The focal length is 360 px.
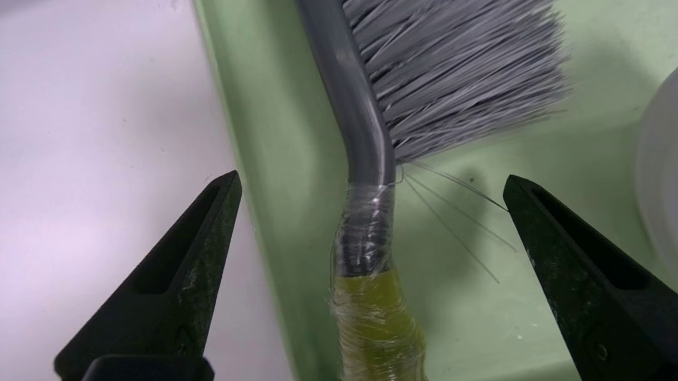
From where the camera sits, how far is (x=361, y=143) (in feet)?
0.35

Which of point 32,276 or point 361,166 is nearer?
point 361,166

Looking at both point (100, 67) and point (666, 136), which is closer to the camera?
point (666, 136)

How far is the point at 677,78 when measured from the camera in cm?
13.6

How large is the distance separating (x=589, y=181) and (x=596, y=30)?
60 mm

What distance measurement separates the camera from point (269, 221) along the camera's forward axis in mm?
152

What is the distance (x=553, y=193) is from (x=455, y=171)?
1.53 inches

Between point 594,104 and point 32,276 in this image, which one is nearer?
point 594,104

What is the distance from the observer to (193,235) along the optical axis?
9.2 centimetres

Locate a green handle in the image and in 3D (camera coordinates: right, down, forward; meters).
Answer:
[372, 327], at (0.010, 0.043, 0.110)

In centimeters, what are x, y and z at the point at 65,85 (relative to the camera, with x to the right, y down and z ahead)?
(-12.7, -4.9, 16.7)

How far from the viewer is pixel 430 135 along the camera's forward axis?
13.3cm

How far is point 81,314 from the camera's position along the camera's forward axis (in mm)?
161

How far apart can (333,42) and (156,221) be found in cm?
11.1

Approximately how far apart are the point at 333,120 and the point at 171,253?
0.288 feet

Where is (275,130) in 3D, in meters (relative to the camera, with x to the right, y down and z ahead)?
(-0.027, -0.026, 0.154)

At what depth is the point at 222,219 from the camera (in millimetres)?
103

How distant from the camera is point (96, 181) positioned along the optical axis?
16.3 centimetres
